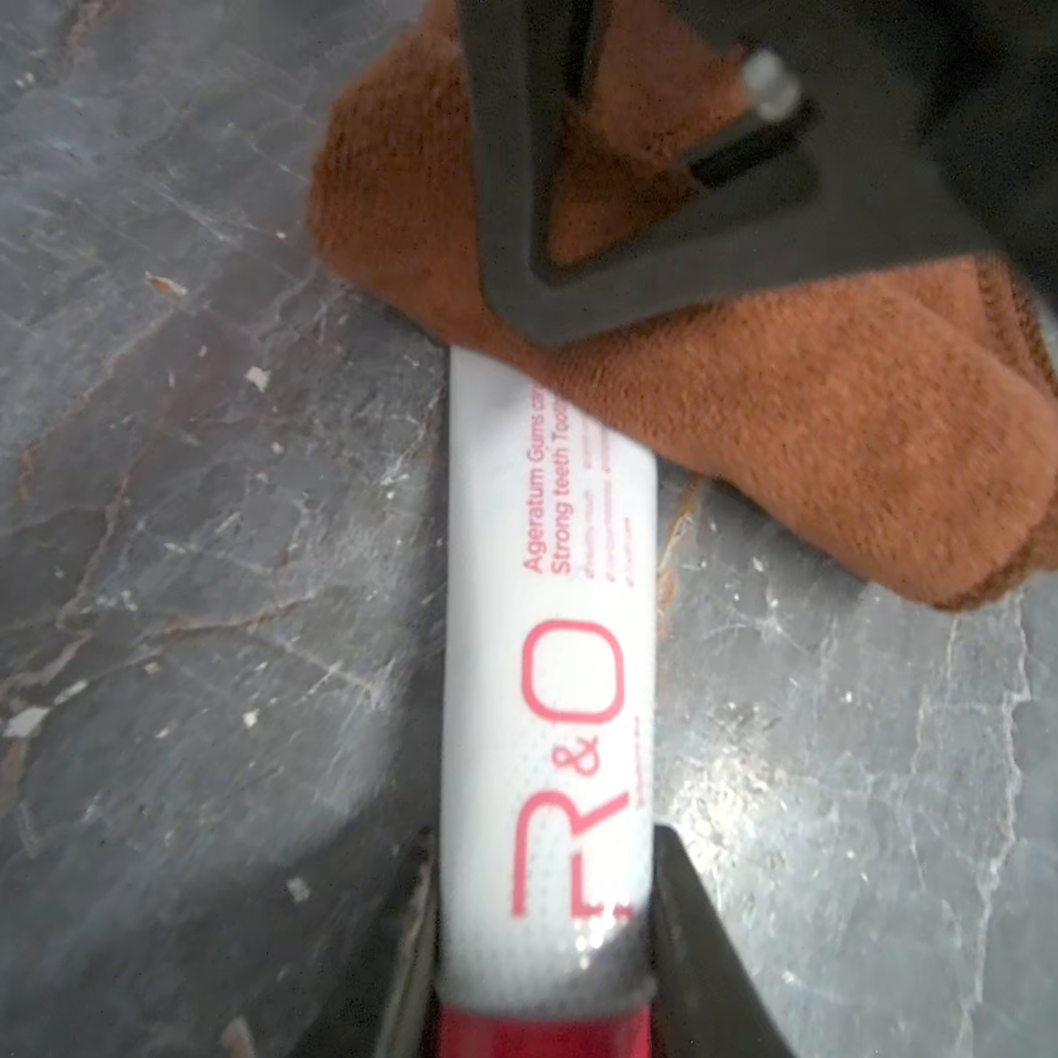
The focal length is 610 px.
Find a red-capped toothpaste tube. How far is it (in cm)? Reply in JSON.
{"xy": [550, 631], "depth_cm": 9.0}
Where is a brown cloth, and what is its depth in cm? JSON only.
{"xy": [866, 400], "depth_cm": 10.2}
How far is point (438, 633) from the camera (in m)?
0.110
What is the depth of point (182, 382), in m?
0.112
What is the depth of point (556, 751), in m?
0.083
